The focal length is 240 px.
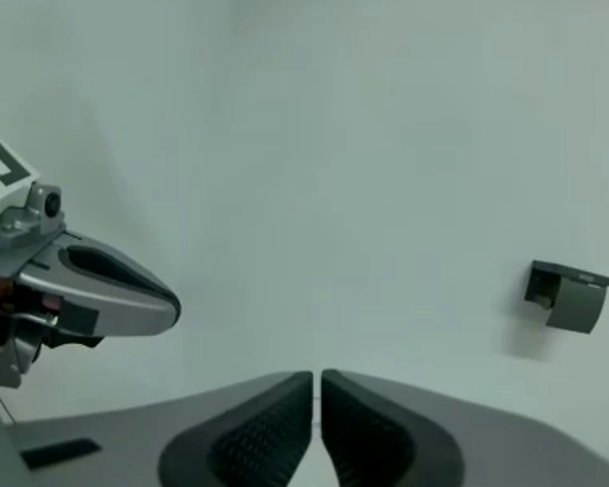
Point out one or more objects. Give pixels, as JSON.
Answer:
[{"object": "dark paper holder", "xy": [568, 294]}]

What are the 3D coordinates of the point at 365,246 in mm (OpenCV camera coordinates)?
(158, 8, 614)

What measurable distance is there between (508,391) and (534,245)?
388 mm

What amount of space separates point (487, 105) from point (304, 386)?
74.3 centimetres

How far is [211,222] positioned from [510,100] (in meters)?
0.972

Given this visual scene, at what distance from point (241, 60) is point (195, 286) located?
2.835 ft

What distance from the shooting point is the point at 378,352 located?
59.7cm

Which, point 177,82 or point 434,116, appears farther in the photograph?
point 177,82

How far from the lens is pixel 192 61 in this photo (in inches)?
26.54

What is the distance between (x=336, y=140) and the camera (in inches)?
25.30

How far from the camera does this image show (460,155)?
520 millimetres

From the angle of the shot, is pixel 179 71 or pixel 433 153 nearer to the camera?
pixel 433 153

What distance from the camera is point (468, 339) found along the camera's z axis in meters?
0.510

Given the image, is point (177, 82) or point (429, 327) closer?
point (429, 327)

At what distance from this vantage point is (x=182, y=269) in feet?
2.767

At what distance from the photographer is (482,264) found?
50.2cm

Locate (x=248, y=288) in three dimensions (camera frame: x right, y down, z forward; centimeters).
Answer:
(-17.9, 14.3, 75.1)

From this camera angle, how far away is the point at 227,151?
78.7cm
